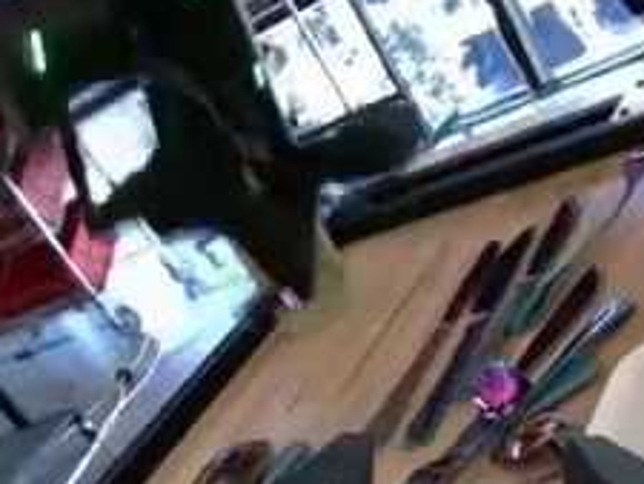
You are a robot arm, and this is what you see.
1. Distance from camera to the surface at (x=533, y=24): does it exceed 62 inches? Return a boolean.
True
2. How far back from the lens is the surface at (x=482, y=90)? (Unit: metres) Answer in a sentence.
In this image, the depth of the surface at (x=482, y=90) is roughly 3.509 metres.
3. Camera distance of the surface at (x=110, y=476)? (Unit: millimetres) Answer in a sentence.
Seen from the camera, the surface at (x=110, y=476) lies at a depth of 651 millimetres.
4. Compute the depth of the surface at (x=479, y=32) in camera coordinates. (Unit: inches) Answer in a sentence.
The camera sees the surface at (x=479, y=32) at a depth of 134.9 inches.
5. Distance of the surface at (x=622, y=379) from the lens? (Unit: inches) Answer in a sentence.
In this image, the depth of the surface at (x=622, y=379) is roughly 14.0 inches.
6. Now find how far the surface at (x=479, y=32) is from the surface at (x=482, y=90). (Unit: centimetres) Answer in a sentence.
The surface at (x=482, y=90) and the surface at (x=479, y=32) are 21.1 centimetres apart.
